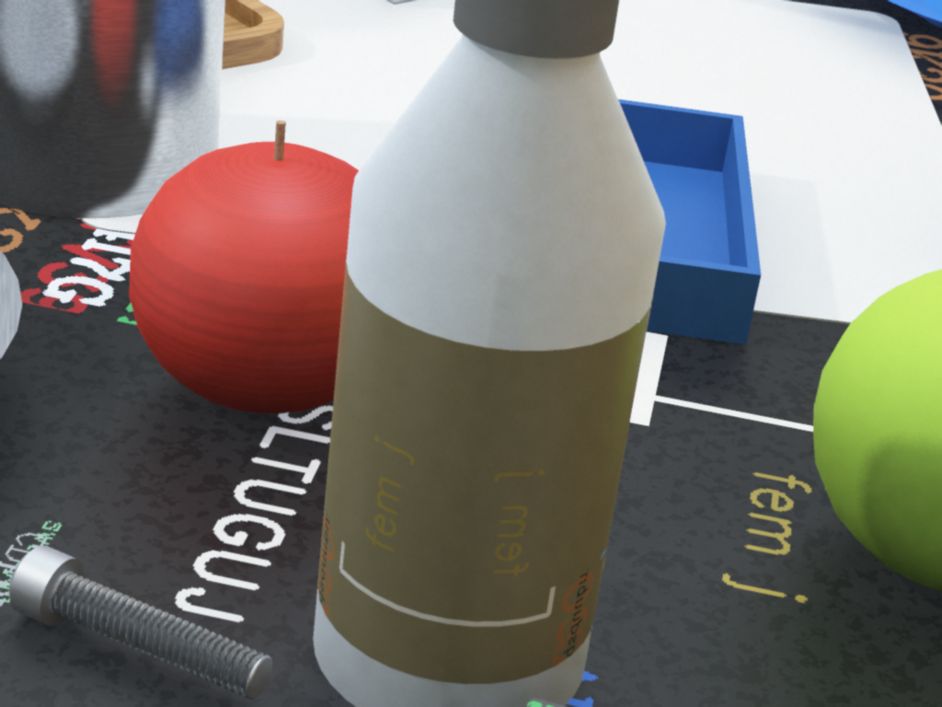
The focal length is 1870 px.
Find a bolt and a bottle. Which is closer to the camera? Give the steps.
Bolt: at (131, 622), depth ≈ 39.7 cm
Bottle: at (487, 369), depth ≈ 34.7 cm
Depths: 34.7 < 39.7
Closer to the camera: bottle
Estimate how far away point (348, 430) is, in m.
0.37
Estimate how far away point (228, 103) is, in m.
0.66
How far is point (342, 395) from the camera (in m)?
0.37
